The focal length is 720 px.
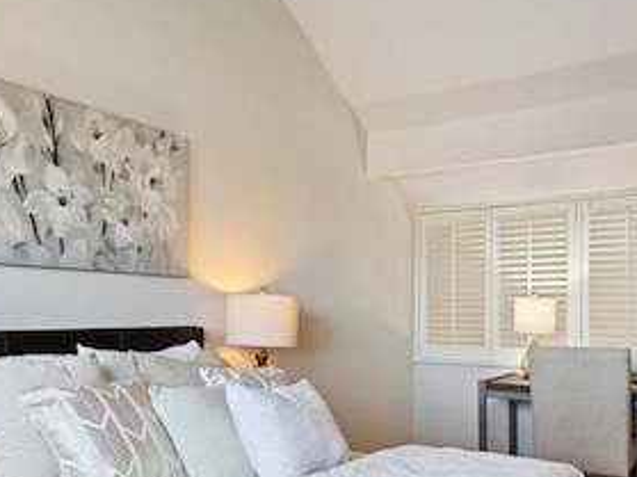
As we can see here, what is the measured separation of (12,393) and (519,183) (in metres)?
3.44

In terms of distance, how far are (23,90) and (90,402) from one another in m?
1.24

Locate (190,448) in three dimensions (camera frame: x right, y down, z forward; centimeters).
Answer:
(-37, 61, 202)

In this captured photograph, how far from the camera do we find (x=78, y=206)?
109 inches

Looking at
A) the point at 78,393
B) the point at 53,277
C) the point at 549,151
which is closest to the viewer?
the point at 78,393

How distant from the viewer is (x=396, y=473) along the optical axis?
2051 millimetres

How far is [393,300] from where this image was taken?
4.91 meters

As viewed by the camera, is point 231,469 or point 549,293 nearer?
point 231,469

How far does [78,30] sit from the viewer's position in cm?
289

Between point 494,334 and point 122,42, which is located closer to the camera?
point 122,42

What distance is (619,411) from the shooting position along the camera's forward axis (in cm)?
354

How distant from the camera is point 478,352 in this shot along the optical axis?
4.84 metres

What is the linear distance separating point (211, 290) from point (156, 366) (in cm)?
97

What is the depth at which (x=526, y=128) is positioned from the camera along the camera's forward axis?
421cm

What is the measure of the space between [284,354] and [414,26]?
6.24ft

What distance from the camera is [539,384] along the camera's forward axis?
3.74 metres

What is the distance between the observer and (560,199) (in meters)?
4.64

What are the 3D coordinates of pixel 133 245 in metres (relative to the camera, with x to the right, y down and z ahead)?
(-0.77, 0.03, 3.00)

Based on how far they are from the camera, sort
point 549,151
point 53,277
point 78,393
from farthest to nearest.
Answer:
point 549,151 → point 53,277 → point 78,393

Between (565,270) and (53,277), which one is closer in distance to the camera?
(53,277)

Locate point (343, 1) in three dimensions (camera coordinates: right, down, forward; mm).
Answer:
(129, -1259, 4028)

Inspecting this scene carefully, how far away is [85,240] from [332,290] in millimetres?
1814

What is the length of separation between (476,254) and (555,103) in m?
1.21
